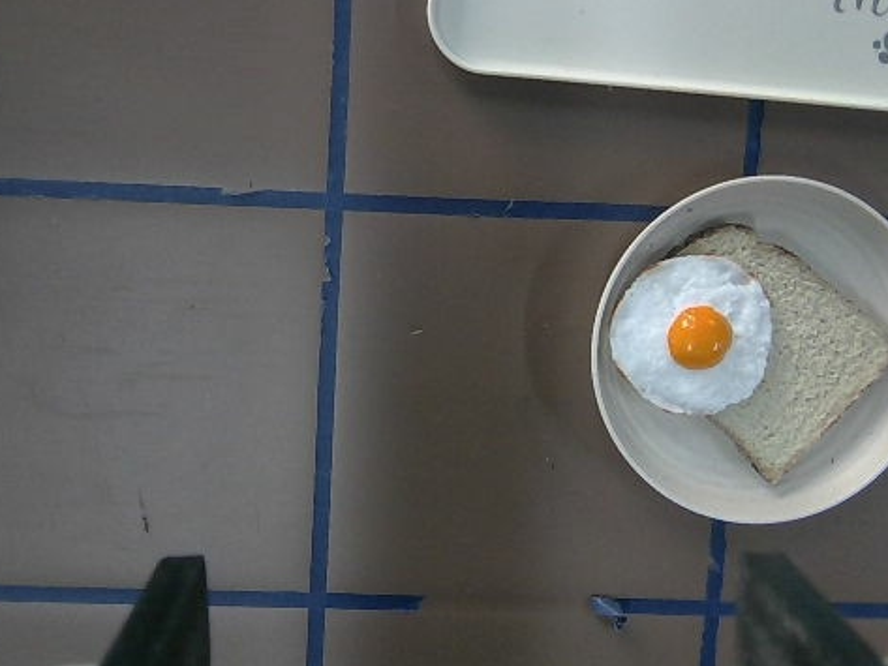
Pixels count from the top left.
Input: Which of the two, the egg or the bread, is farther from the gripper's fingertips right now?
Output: the bread
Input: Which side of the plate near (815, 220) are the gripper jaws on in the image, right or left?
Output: left
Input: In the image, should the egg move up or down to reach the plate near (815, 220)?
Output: up
